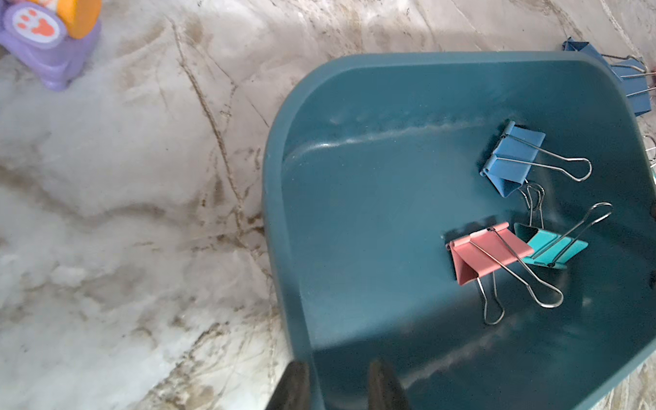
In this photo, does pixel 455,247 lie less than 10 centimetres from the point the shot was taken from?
No
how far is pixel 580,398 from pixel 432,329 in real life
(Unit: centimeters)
7.3 centimetres
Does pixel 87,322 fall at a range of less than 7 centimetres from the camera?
No
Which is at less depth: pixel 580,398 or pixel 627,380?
Pixel 580,398
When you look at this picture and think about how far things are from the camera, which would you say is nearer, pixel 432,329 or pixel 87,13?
Pixel 87,13
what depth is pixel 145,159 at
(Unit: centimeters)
15.2 centimetres
